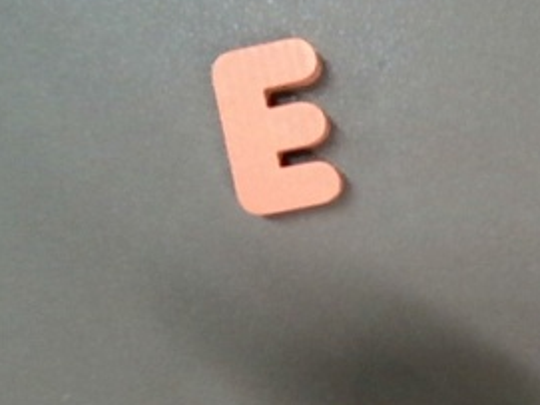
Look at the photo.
How far away does the spot at (469, 138) sit from the point where this was shot?
=> Maybe 151 millimeters.
Depth estimate for the spot at (262, 242), please.
=> Somewhere near 160 millimeters.
Find the distance between the spot at (441, 162) and the camera.
=> About 152 millimeters from the camera.
Does the spot at (92, 202) lie beyond 80 millimeters of the camera? Return a boolean.
=> true
